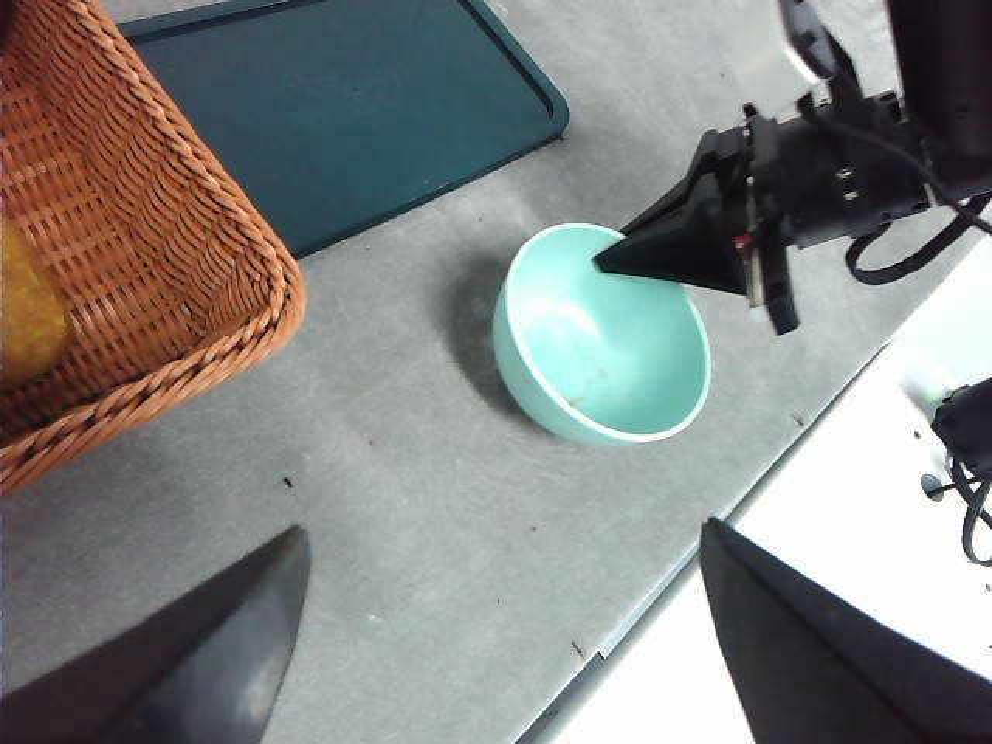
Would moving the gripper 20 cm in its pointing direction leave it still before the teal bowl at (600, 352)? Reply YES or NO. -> YES
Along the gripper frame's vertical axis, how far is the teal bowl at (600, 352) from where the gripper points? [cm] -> down by 6.1 cm
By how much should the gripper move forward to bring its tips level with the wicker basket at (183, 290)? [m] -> 0.214 m
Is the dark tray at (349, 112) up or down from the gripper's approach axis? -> up
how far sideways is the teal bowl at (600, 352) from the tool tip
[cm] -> right by 5.3 cm
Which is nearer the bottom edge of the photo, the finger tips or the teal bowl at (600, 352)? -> the finger tips
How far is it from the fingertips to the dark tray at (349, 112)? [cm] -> 36.3 cm
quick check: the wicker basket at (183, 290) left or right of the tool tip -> left
